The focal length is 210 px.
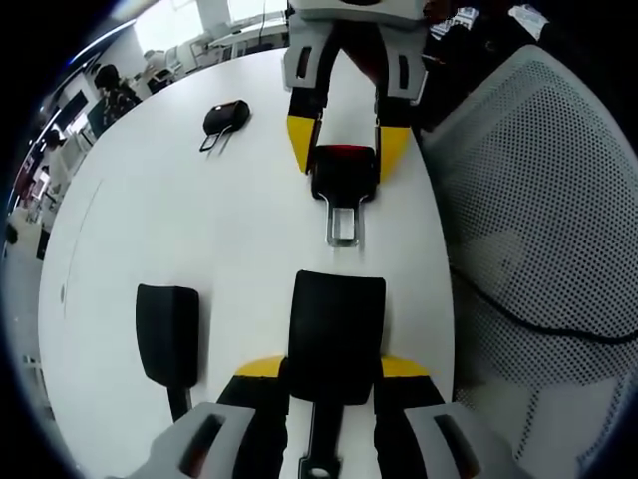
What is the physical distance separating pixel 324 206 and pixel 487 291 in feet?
0.473

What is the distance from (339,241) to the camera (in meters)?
0.146

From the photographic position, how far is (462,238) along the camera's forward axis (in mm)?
154

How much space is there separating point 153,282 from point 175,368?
0.292 ft

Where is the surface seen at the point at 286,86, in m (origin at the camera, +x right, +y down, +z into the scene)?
(-0.030, -0.117, 0.111)

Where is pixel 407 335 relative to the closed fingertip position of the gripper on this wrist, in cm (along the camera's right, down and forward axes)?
(4.8, -0.4, 1.1)

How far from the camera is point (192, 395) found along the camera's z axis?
0.110 meters

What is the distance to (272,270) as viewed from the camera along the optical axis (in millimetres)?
144

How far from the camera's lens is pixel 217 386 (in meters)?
0.115

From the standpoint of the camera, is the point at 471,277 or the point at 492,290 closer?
the point at 492,290

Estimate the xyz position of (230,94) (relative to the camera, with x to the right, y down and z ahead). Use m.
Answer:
(-0.165, -0.266, 0.248)

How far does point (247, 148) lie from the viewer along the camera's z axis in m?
0.189

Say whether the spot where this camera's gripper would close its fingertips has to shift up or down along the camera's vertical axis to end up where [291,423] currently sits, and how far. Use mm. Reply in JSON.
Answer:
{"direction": "down", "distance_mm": 55}

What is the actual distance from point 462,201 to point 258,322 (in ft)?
0.617

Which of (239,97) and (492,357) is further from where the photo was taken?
(239,97)

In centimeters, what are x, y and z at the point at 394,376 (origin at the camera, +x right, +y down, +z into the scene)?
(2.9, 5.6, 8.1)

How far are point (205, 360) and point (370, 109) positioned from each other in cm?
30.3

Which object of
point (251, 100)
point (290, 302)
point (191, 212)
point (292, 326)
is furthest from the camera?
point (251, 100)

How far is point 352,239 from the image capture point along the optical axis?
14.6 centimetres

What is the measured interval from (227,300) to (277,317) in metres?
0.040

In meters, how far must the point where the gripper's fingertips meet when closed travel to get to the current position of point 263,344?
0.049

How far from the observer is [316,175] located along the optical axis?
14.6 cm

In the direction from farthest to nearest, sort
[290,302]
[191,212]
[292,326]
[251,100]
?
[251,100] → [191,212] → [290,302] → [292,326]

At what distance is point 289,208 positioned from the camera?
0.161 metres

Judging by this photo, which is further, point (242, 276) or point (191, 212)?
point (191, 212)

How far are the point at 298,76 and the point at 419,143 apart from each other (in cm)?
15.0

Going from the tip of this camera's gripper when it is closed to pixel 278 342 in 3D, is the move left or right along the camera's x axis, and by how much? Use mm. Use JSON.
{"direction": "left", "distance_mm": 37}
